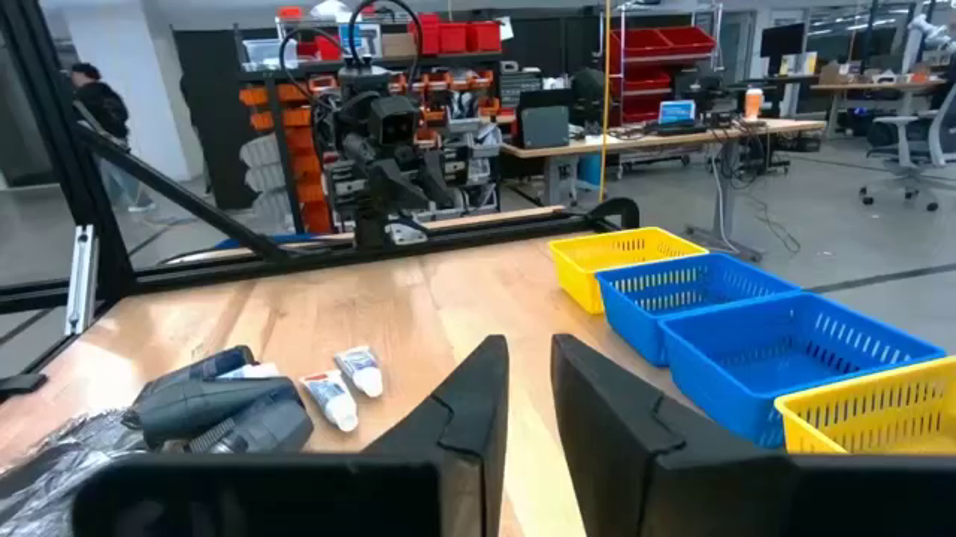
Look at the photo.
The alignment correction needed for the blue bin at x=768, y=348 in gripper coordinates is 23.8 cm right and 15.3 cm down.
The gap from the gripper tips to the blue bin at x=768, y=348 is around 39.2 cm.
